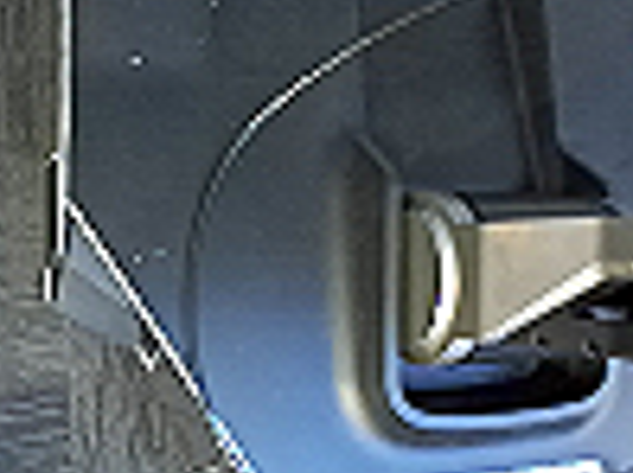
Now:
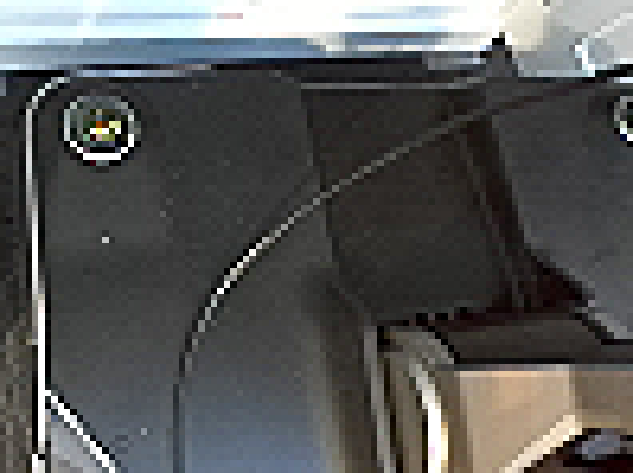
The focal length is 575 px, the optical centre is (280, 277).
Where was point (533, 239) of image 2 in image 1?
[565, 135]
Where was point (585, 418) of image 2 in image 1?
[608, 266]
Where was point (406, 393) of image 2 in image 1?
[422, 251]
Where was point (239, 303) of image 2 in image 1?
[267, 145]
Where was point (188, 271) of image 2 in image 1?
[219, 106]
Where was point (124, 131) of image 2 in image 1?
out of view
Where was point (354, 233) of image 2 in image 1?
[387, 100]
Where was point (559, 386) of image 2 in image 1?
[585, 236]
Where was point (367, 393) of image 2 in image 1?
[382, 248]
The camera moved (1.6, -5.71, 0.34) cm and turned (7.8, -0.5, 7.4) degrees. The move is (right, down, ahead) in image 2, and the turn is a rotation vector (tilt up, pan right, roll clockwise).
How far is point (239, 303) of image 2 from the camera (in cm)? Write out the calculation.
Match in image 1: (267, 145)
Lens distortion: small
Corrected for the turn = (267, 145) rotated by (-7.8, 0.5, -7.4) degrees = (261, 228)
Parallax in y = 228 - 303 = -75 px
Pixels from centre = 228 - 277 = -49 px
Depth = (focal length * move down - pixels from centre * move ahead) / parallax = (575 * (-5.71) - (-49) * 0.34) / (-75) = (-3283.25 - (-16.66)) / (-75) = -3266.59 / (-75) = 43.6 cm
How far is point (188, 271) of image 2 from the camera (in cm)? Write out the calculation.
Match in image 1: (219, 106)
Lens distortion: small
Corrected for the turn = (219, 106) rotated by (-7.8, 0.5, -7.4) degrees = (210, 197)
Parallax in y = 197 - 271 = -74 px
Pixels from centre = 197 - 277 = -80 px
Depth = (focal length * move down - pixels from centre * move ahead) / parallax = (575 * (-5.71) - (-80) * 0.34) / (-74) = (-3283.25 - (-27.2)) / (-74) = -3256.05 / (-74) = 44.0 cm
